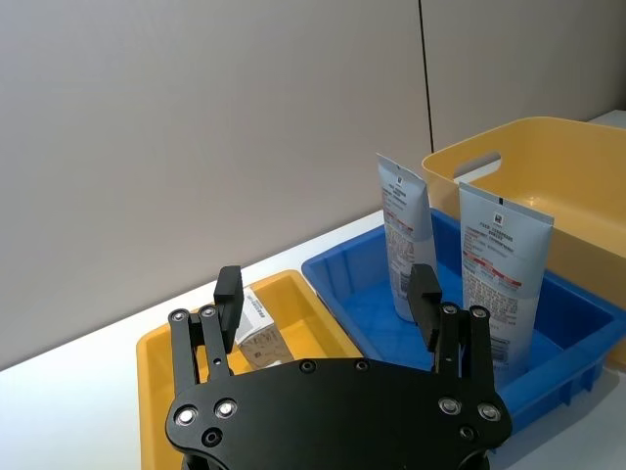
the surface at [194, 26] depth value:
385 millimetres
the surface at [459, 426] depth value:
103 millimetres
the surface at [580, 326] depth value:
317 millimetres
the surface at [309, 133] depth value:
496 millimetres
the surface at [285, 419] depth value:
106 millimetres
